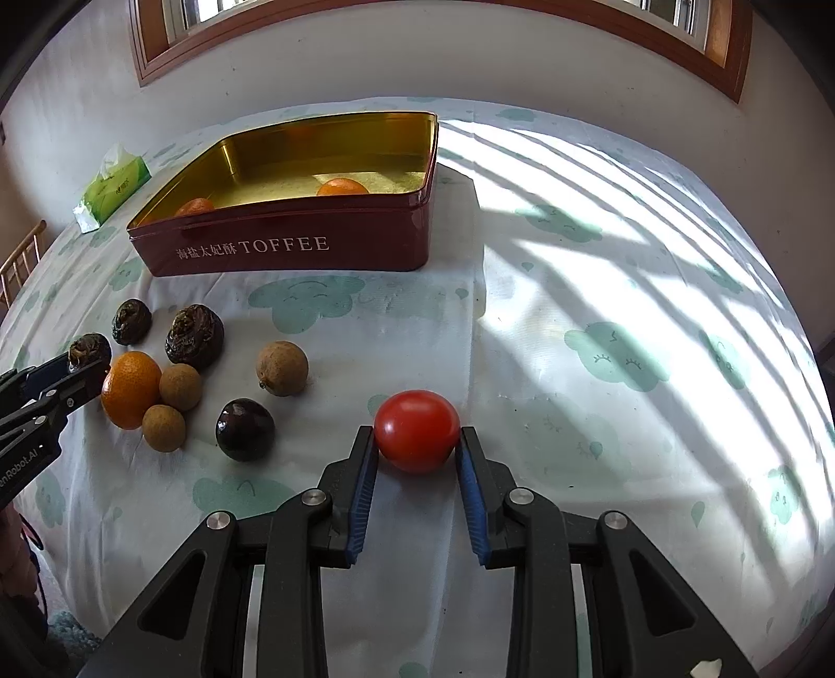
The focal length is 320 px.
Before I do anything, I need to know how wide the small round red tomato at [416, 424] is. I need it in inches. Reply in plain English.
The small round red tomato at [416, 424] is roughly 1.1 inches across.
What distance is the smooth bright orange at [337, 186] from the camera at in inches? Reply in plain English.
The scene depth at the smooth bright orange at [337, 186] is 7.4 inches.
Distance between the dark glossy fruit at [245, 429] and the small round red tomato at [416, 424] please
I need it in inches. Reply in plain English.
In the real scene, the dark glossy fruit at [245, 429] and the small round red tomato at [416, 424] are separated by 2.7 inches, point to point.
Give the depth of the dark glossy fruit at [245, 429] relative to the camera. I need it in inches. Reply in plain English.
The depth of the dark glossy fruit at [245, 429] is 4.5 inches.
